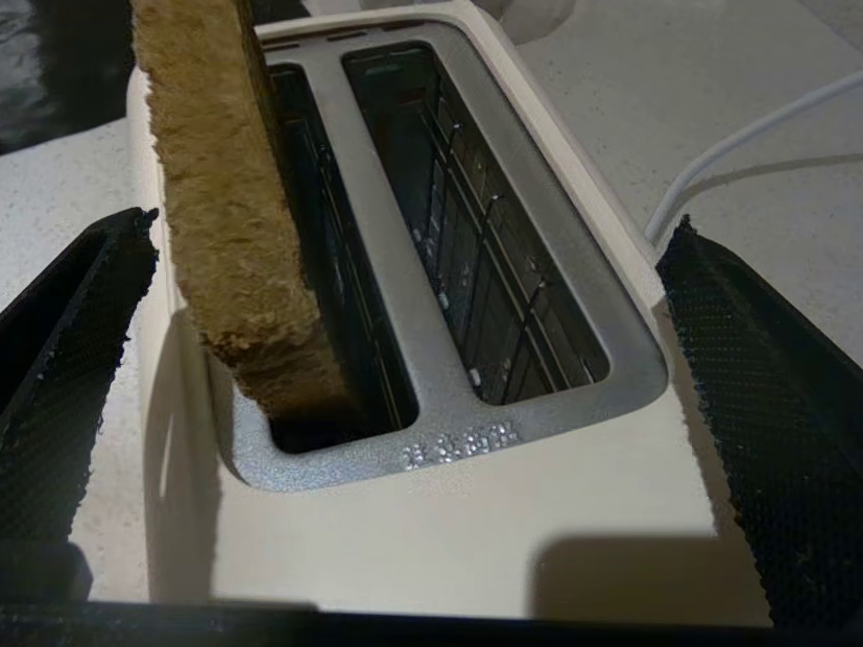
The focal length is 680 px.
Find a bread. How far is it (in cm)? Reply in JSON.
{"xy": [195, 40], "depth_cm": 11.0}
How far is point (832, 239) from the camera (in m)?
0.374
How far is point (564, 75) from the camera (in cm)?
47.4
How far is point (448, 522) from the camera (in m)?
0.117
